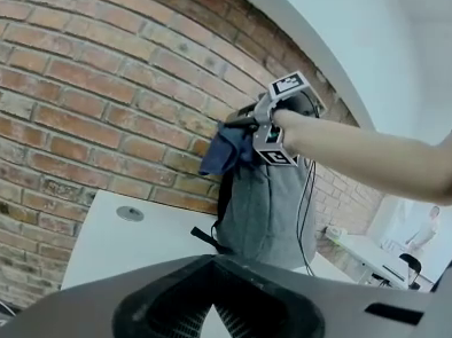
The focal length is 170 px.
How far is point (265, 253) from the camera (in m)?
0.307
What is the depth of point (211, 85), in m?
0.457
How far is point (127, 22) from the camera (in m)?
0.325
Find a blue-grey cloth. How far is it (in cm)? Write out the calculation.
Position in the image: (232, 148)
Edge pixels: (228, 127), (228, 170)
Apparent span = 170 - 127 = 43 px
Physical span ≈ 8.9 cm
Depth = focal length × physical span / apparent span = 170 × 8.9 / 43 = 35.2 cm
